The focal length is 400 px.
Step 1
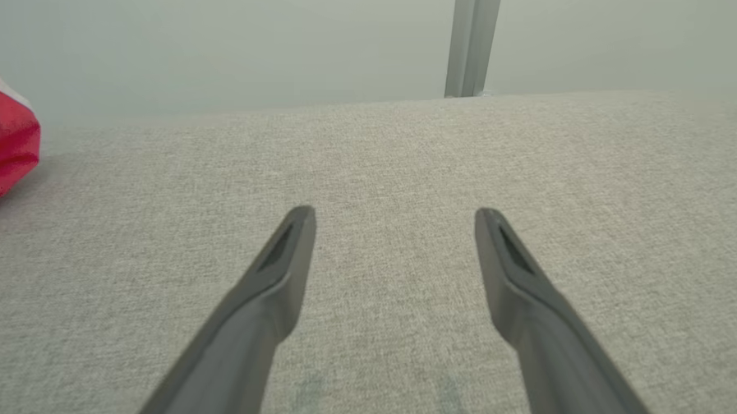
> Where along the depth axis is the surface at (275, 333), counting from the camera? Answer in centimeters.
about 7.9 cm
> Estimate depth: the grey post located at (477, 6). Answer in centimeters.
about 59.0 cm
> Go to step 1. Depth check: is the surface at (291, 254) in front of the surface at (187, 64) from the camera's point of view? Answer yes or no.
yes
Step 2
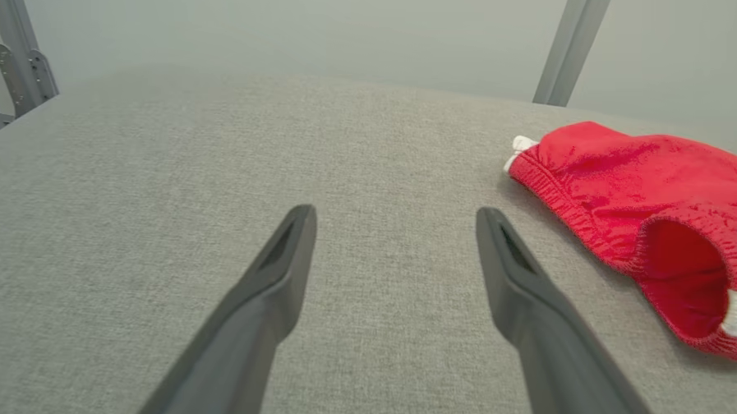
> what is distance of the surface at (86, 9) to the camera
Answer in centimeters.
about 72.7 cm
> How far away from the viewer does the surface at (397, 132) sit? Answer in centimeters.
about 34.9 cm
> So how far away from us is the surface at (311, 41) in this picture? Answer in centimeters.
about 72.9 cm
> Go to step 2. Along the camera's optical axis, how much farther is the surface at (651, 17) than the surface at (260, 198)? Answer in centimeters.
about 39.6 cm
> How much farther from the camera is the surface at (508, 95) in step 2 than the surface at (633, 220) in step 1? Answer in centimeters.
55.2 cm
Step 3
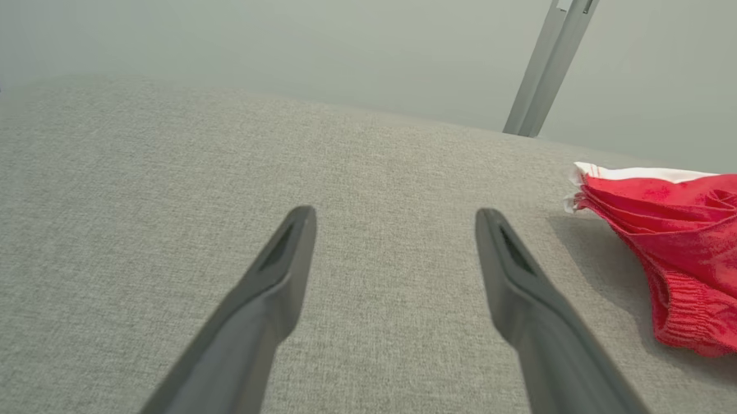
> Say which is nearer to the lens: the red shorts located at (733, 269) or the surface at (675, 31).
the red shorts located at (733, 269)
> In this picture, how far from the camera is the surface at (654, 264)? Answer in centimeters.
about 22.4 cm
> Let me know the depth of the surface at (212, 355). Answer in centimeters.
about 6.7 cm
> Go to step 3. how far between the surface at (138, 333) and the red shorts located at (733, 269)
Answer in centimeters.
about 30.8 cm
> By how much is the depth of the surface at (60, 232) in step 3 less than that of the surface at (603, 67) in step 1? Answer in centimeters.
45.2 cm
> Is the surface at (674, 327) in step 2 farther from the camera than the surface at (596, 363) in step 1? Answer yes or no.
yes
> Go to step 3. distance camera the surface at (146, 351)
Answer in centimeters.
about 18.0 cm
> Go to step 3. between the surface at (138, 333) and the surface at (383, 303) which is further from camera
the surface at (383, 303)
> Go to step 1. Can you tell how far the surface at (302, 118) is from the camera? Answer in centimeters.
about 32.0 cm
